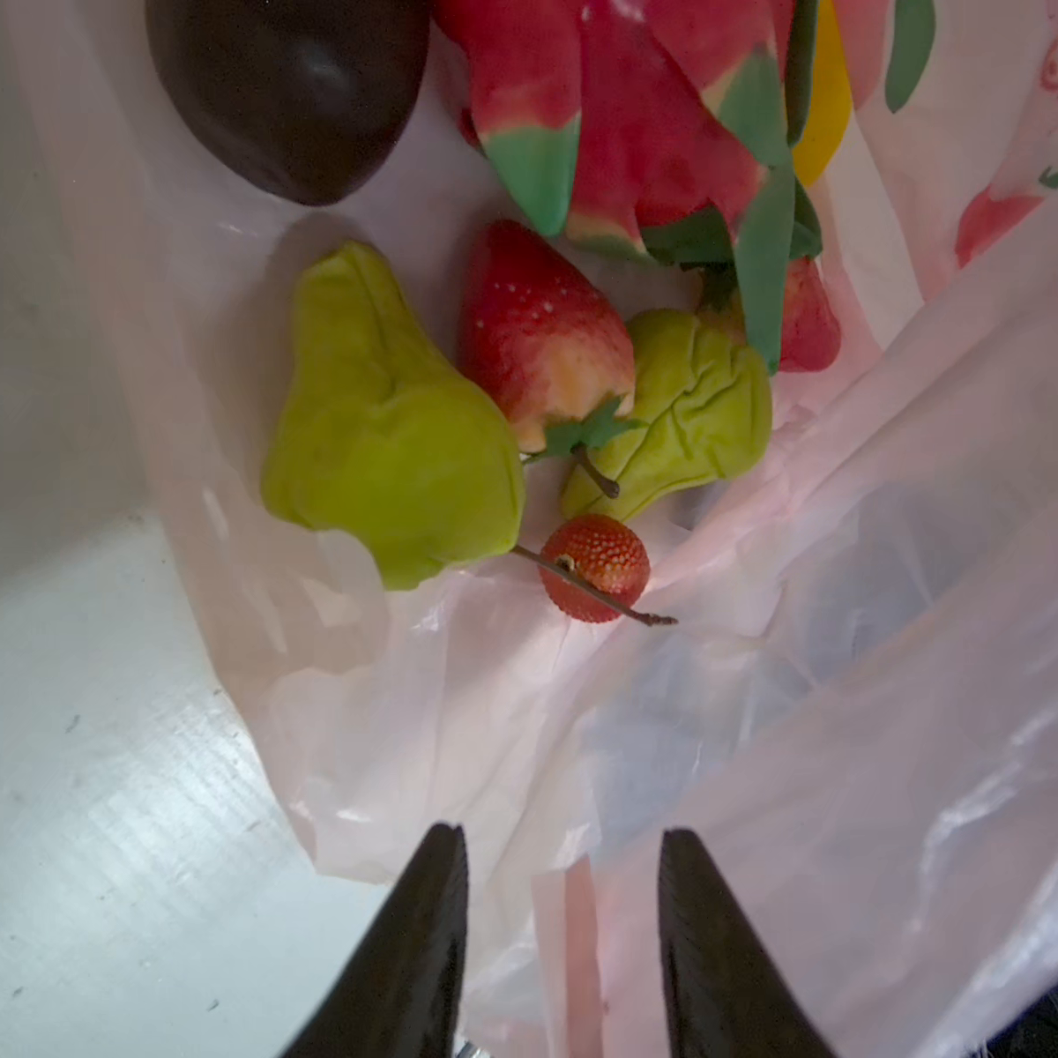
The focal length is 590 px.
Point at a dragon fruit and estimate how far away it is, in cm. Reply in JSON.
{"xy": [635, 104], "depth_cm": 13.6}
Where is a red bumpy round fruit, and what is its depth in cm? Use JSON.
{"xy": [594, 545], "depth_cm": 19.4}
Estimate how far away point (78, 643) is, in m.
0.143
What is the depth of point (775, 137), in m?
0.145
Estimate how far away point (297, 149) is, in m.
0.128
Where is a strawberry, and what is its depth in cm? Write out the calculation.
Location: (547, 346)
Endpoints: (473, 253), (611, 437)
Size in pixels = √((611 - 473)² + (437 - 253)²) = 230 px
Physical size ≈ 6.9 cm
Distance from the camera = focal length × physical size / size in pixels = 590 × 6.9 / 230 = 17.7 cm
